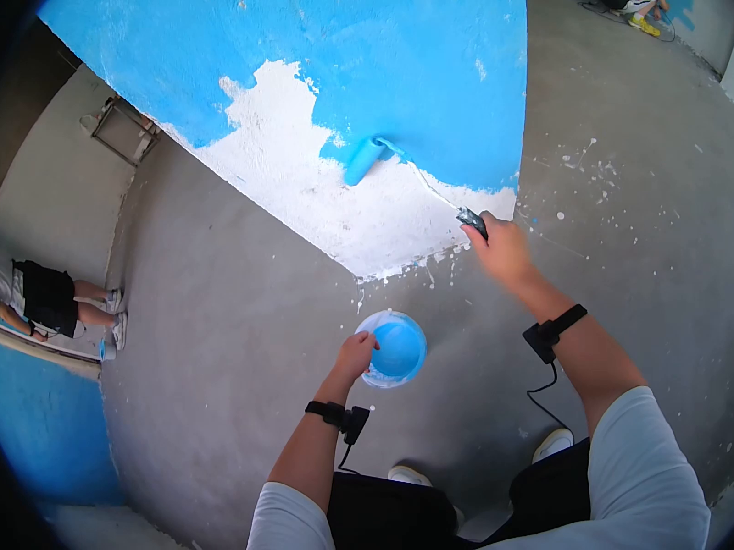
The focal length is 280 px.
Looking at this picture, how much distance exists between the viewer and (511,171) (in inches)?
19.37

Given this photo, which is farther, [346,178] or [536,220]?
[536,220]

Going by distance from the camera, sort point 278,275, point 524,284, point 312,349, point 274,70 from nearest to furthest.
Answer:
point 274,70 < point 524,284 < point 312,349 < point 278,275

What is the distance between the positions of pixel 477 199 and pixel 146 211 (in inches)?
90.27

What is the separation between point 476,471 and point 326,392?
1.658 ft

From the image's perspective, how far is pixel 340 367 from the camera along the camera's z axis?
1.528ft

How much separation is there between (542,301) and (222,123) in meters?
0.506

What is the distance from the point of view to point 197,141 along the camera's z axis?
30.1cm

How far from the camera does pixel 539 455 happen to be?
50.8 centimetres

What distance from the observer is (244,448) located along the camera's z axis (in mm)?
879

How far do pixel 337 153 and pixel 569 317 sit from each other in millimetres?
417

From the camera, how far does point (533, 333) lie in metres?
0.388

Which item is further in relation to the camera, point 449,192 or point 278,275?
point 278,275

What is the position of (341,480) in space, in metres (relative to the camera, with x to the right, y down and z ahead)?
(-0.067, 0.455, 0.503)

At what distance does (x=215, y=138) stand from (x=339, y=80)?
0.588 ft

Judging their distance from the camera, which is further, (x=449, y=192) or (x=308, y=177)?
(x=449, y=192)

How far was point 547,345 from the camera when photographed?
0.354 m

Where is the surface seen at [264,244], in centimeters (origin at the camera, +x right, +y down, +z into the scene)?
(-40.0, -11.3, 104.5)

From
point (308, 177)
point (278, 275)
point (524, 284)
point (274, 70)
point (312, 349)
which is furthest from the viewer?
point (278, 275)

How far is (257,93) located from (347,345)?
1.449 ft

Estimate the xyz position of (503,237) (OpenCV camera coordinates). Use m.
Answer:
(0.212, -0.057, 0.403)

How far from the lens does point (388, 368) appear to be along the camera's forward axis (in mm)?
687

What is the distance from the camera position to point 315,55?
0.237 m
